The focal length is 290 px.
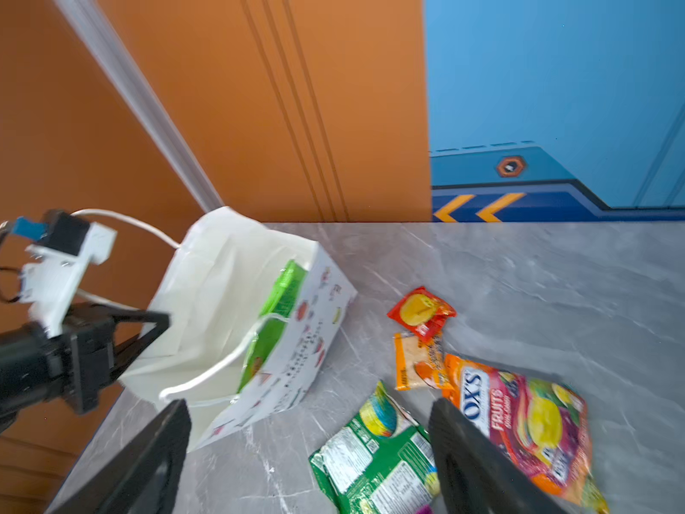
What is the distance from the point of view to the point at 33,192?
0.460 meters

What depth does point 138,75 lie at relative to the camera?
1.928 ft

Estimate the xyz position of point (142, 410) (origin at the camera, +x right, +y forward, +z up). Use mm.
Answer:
(-407, 549, -291)

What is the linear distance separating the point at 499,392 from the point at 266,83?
0.615 metres

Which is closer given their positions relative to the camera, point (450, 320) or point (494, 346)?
point (494, 346)

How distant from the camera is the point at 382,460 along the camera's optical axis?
0.393 metres

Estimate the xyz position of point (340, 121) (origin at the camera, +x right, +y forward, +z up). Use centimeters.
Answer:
(-0.8, 56.9, 25.3)

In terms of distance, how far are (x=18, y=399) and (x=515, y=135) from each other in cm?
68.3

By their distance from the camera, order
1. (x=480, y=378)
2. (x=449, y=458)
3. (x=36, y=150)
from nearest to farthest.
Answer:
(x=449, y=458) < (x=480, y=378) < (x=36, y=150)

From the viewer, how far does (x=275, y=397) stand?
0.327m

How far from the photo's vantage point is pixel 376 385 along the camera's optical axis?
48.2cm

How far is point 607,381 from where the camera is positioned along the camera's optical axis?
1.400ft

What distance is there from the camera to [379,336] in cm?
53.3

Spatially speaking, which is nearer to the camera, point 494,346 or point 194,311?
point 194,311

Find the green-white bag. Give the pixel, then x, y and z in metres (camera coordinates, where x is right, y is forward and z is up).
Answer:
(374, 458), at (0.039, 0.395, -0.248)

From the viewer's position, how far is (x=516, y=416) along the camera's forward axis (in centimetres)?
38.7

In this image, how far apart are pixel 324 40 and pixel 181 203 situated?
0.539 m

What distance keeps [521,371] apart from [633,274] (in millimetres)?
234
